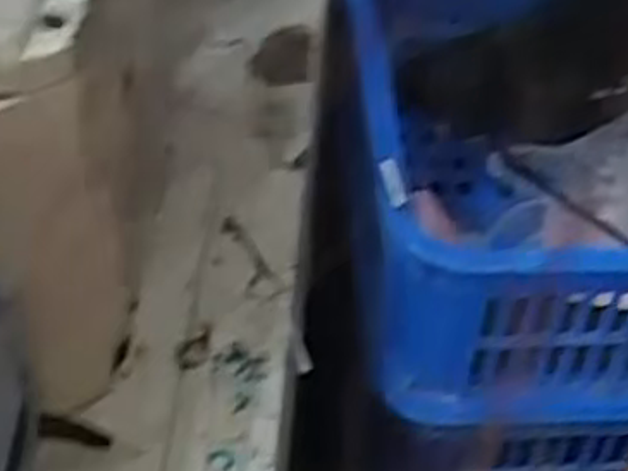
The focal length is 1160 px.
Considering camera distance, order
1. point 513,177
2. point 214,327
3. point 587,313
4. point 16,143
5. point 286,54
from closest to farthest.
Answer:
point 16,143, point 214,327, point 587,313, point 286,54, point 513,177

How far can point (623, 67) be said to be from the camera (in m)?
0.835

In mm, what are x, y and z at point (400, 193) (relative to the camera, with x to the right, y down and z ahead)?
(48, -23, 645)

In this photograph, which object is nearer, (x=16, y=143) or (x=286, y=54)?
(x=16, y=143)

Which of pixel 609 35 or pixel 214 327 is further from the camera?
pixel 609 35

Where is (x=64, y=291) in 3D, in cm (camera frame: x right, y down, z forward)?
(-11.6, 2.6, 53.7)

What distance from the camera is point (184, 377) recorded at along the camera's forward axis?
1.893 feet

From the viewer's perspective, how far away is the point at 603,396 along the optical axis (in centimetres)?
72.0

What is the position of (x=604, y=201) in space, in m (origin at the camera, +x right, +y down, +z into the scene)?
(0.200, -0.023, 0.799)

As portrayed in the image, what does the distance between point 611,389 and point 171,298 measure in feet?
0.949

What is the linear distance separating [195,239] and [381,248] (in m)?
0.198

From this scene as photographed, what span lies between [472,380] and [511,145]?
20.7cm

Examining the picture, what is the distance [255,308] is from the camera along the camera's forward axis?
0.610 meters

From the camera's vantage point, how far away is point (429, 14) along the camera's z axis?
891 mm

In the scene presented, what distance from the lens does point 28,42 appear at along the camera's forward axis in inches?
17.55

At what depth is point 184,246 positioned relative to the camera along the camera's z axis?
63.6cm

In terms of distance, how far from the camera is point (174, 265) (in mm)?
625

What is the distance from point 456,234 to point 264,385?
276mm

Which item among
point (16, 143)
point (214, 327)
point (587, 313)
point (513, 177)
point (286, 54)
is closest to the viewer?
point (16, 143)

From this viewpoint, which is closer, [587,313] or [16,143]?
[16,143]

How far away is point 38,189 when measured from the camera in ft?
1.594

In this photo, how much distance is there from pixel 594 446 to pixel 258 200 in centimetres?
29.0
